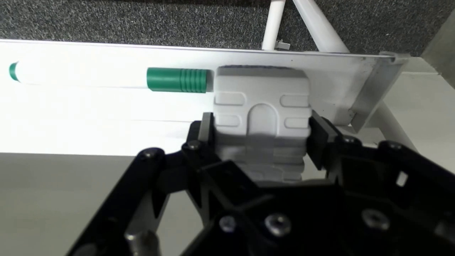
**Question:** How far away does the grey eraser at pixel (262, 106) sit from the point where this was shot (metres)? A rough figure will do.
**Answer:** I'd estimate 0.16 m.

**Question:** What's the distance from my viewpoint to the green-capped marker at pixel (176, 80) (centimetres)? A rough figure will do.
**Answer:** 17 cm or so.

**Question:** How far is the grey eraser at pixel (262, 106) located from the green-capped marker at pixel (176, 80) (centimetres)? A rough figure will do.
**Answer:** Roughly 6 cm in a straight line.

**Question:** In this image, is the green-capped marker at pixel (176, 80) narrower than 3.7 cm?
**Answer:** Yes.

